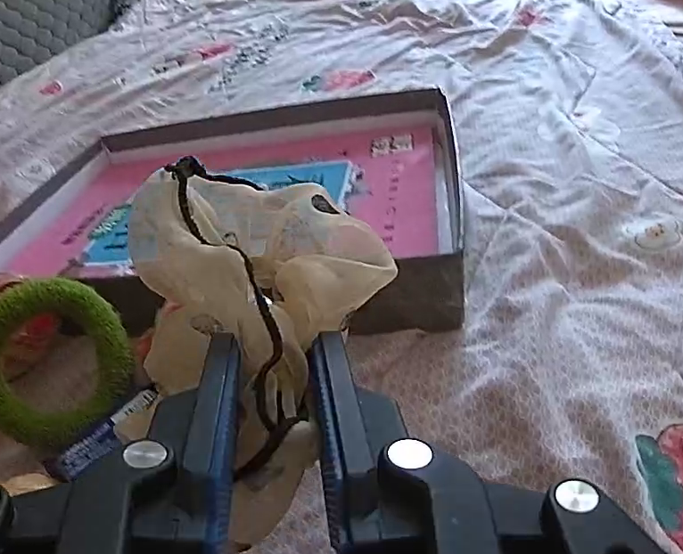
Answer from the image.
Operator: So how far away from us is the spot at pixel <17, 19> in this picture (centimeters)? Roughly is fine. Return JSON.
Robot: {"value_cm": 95}
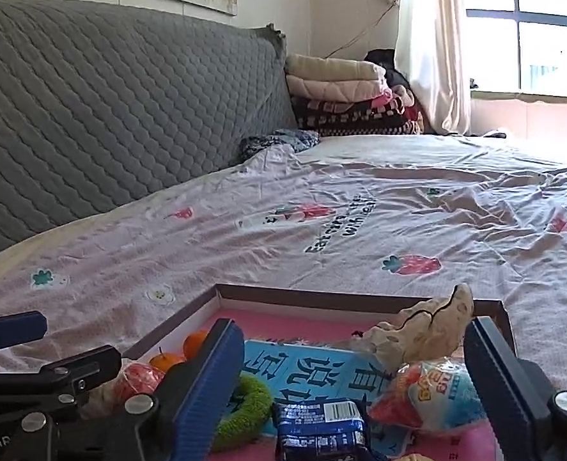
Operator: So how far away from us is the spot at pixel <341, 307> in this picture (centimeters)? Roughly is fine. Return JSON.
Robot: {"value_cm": 38}
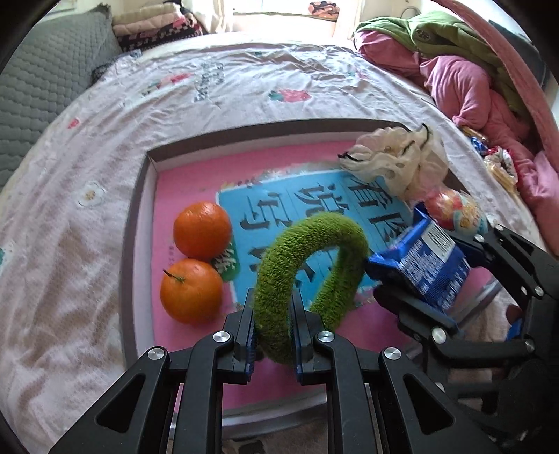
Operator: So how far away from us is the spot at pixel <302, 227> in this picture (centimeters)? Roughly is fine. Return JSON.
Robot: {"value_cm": 9}
